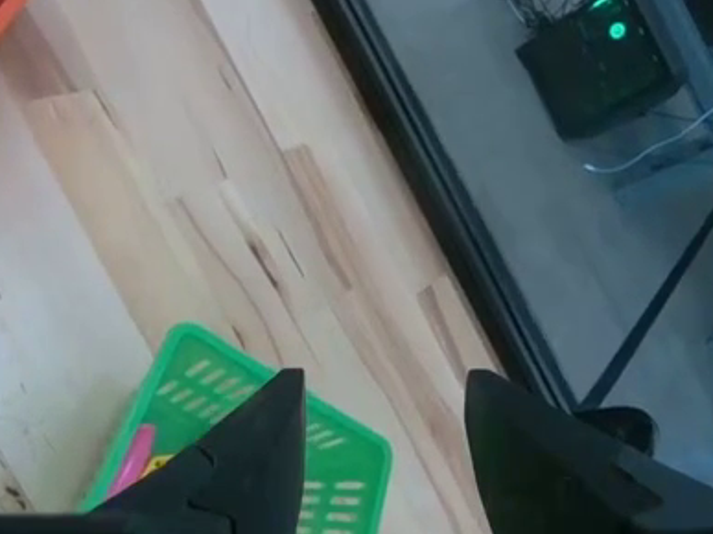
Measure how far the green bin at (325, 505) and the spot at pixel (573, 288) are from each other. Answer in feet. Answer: Looks like 7.3 feet.
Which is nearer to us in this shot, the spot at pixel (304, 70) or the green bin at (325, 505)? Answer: the green bin at (325, 505)
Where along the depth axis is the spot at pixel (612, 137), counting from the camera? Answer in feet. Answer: 9.9 feet or so.
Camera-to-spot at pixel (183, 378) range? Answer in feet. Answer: It's 0.8 feet away.
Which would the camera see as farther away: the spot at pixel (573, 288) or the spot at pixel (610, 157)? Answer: The more distant is the spot at pixel (610, 157).
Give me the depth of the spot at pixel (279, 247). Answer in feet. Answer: It's 1.1 feet away.
